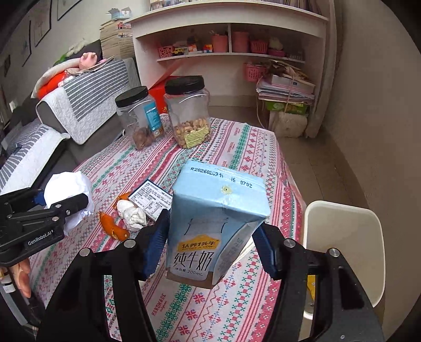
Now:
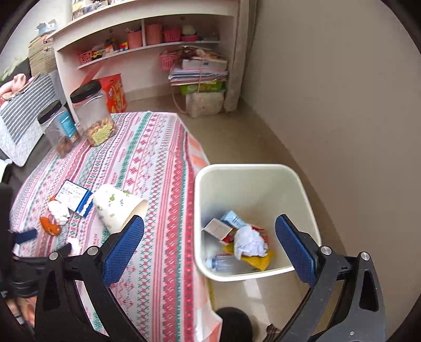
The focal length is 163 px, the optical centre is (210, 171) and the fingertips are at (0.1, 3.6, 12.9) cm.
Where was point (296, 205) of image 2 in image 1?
[373, 253]
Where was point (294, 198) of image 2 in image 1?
[373, 246]
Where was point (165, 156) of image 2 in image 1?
[274, 181]
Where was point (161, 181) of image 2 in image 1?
[270, 209]
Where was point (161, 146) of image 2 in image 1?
[269, 169]
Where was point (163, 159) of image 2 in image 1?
[271, 184]
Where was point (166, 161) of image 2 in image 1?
[275, 187]
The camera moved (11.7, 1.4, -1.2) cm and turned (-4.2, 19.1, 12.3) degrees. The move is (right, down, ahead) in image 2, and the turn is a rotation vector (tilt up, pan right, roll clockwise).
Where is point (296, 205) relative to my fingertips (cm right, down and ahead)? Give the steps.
In image 1: (373, 253)
Lens distortion: too large to triangulate
Depth by eye ≈ 30.7 cm
Right of the camera ≈ 18.3 cm
Down from the camera ≈ 7.1 cm
Offset = (right, down, depth) - fingertips = (18.3, 7.1, 30.7) - (0.1, 3.6, 12.9) = (18.2, 3.5, 17.8) cm
If I closed now, would that point be between the fingertips? no
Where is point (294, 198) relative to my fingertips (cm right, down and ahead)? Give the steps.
In image 1: (373, 246)
Lens distortion: too large to triangulate
Depth by eye ≈ 31.3 cm
Right of the camera ≈ 18.1 cm
Down from the camera ≈ 5.7 cm
Offset = (right, down, depth) - fingertips = (18.1, 5.7, 31.3) - (0.1, 3.6, 12.9) = (18.0, 2.1, 18.4) cm
If I closed now, would that point be between the fingertips? no
